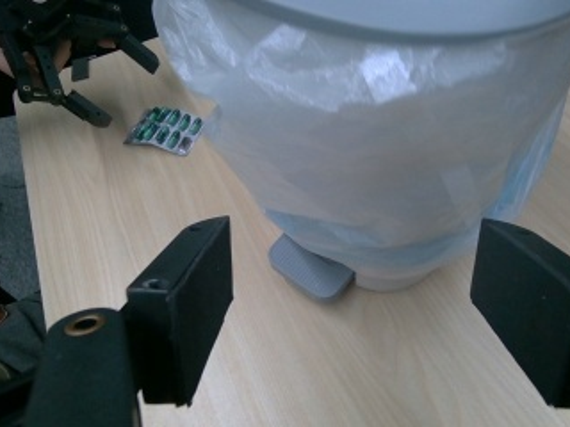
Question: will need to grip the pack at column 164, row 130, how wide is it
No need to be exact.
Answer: 0.07 metres

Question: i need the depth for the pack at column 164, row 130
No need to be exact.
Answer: 0.42 metres

